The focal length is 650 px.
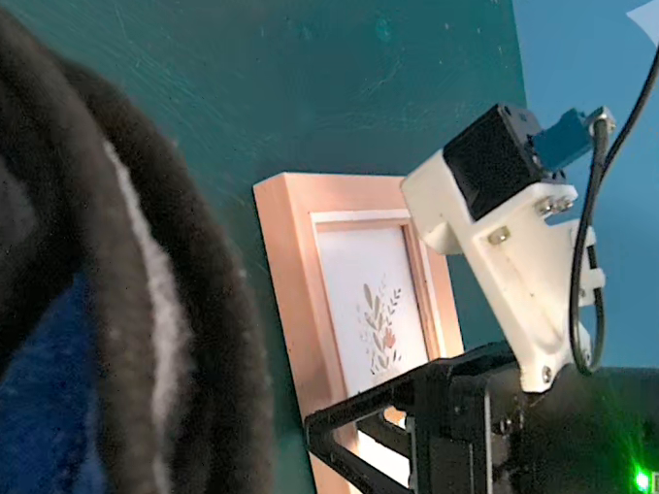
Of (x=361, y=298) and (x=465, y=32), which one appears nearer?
(x=361, y=298)

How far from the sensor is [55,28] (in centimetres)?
23.7

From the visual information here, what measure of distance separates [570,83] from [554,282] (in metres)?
0.40

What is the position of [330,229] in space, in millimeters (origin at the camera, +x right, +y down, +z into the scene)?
(-2, -6, 330)

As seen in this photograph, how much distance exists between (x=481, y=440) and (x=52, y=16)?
20.8 centimetres

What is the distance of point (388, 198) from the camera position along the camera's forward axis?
372 millimetres

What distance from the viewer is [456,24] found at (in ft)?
1.66

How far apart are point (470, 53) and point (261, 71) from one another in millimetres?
238

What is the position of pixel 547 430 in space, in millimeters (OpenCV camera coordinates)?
(74, 61, 233)

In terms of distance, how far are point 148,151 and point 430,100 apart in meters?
0.40

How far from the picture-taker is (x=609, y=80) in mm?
583

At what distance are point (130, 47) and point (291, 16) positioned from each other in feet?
0.36

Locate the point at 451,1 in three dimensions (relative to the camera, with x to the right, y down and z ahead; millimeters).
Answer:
(82, -160, 503)

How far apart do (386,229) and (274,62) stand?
10.5 cm

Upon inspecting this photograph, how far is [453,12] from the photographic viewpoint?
19.83 inches

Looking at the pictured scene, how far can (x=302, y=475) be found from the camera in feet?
0.97

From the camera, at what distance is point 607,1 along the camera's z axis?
58.8 cm

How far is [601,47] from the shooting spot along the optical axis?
0.59 meters

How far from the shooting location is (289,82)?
341mm
